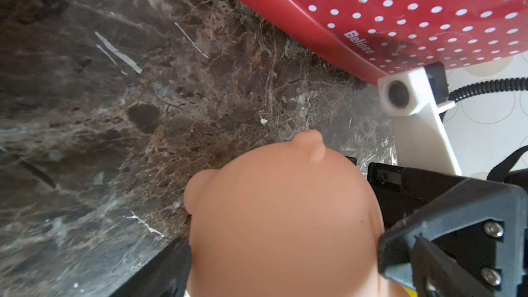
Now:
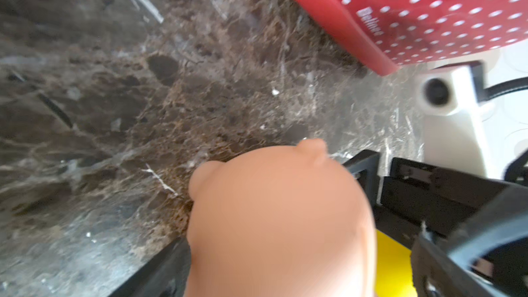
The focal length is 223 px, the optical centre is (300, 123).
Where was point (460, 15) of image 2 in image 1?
[452, 33]
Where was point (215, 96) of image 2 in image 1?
[199, 135]
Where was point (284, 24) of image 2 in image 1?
[270, 51]
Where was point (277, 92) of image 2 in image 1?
[265, 120]
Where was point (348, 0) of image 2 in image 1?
[332, 25]
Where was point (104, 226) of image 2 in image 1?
[92, 276]
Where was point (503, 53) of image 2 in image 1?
hidden
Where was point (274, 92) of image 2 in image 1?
[263, 121]
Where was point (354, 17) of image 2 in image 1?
[342, 38]
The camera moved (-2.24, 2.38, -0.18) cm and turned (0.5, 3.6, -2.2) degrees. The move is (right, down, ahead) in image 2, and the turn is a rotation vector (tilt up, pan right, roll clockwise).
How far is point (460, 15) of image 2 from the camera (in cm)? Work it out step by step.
Same point in image 1: (452, 33)
Lens distortion: small, but non-square pixels can throw off triangulation
Estimated depth ≈ 18.5 cm
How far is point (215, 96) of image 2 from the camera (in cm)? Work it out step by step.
Same point in image 1: (199, 135)
Lens distortion: small
With the camera's turn undone = (199, 135) rotated by (-0.5, -3.6, 2.2) degrees = (181, 133)
Shift in y = 133 - 96 = 37 px
Pixels from centre = 133 - 123 = 10 px
Depth = (focal length × move down - pixels from centre × move ahead) / shift = (223 × 2.38 - 10 × (-0.18)) / 37 = (530.74 - (-1.8)) / 37 = 532.54 / 37 = 14.4 cm
